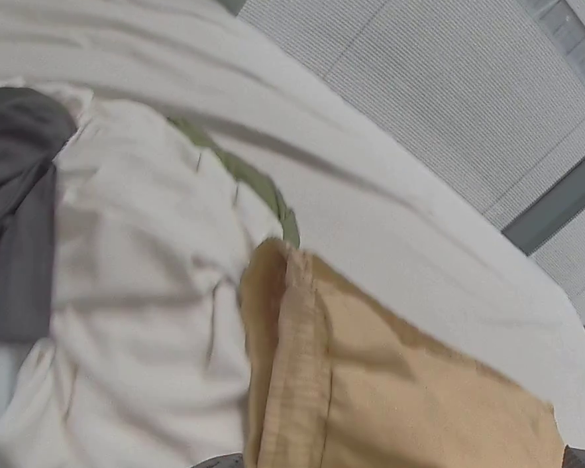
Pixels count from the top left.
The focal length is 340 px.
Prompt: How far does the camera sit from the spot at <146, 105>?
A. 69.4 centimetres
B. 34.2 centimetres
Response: B

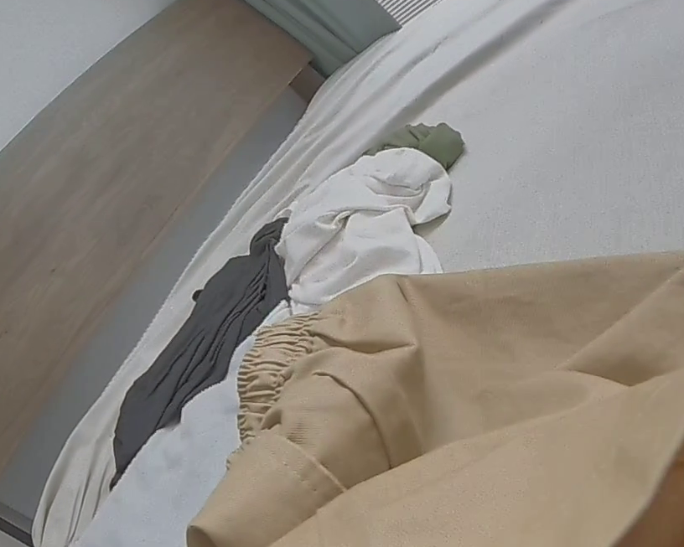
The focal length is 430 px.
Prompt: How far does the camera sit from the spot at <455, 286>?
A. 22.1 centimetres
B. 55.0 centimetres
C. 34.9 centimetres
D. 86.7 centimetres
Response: A

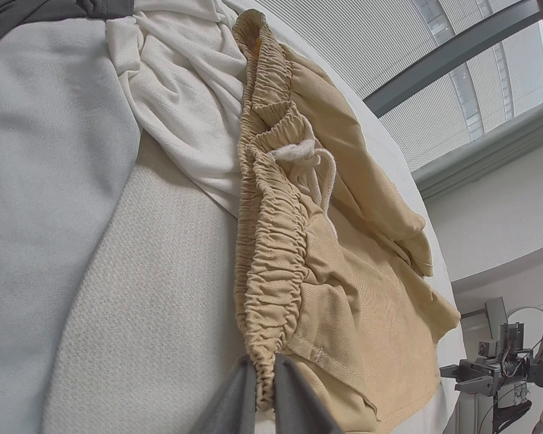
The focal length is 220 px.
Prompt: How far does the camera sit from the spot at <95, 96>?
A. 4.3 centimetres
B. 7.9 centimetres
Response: B

